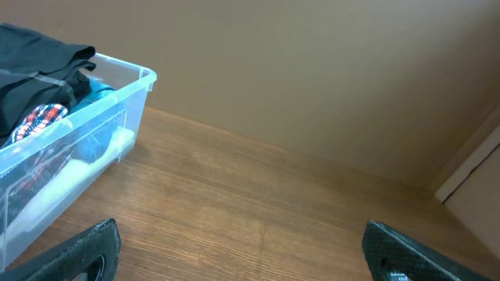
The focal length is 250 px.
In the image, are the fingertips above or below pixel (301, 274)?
above

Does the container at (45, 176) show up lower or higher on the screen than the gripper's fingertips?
higher

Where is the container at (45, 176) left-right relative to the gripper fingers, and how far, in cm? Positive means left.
19.5

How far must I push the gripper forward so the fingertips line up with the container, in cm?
13.1

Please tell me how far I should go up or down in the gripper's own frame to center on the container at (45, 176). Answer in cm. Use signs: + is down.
6.1

